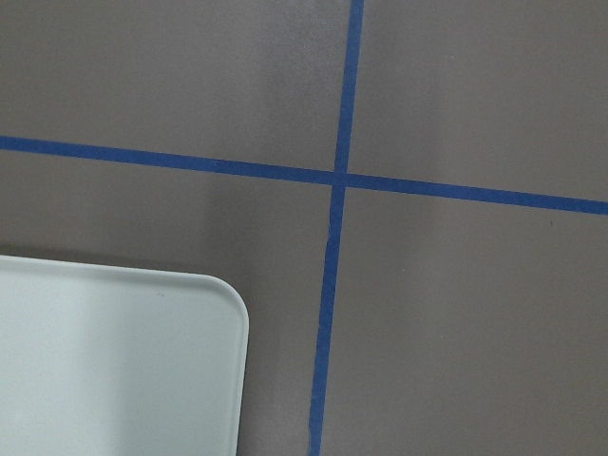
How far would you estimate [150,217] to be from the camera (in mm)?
321

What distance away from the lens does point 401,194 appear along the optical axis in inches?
12.96

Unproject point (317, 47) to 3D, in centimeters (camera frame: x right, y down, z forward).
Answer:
(1.0, -13.6, 33.4)

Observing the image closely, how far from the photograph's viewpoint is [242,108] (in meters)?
0.329

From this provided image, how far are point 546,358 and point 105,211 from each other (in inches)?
13.50

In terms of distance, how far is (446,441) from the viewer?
1.042 feet

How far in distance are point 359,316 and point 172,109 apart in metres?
0.207

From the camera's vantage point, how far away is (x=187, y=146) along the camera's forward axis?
12.82 inches

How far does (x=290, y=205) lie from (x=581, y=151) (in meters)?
0.229

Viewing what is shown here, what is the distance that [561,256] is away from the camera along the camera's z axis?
0.331m

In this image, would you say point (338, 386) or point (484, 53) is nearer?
point (338, 386)

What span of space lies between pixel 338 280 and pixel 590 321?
19.2cm

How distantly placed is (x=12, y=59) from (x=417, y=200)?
320 millimetres

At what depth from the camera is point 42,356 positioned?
30.9cm

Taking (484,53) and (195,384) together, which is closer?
(195,384)

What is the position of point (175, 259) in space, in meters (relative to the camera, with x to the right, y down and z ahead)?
(-0.094, 0.024, 0.319)

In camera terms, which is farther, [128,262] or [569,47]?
[569,47]

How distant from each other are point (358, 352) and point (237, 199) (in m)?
0.144

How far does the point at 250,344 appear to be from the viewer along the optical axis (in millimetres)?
317

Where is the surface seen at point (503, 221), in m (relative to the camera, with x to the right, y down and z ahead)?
(0.151, -0.003, 0.331)

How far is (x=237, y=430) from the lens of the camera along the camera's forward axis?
1.011 feet
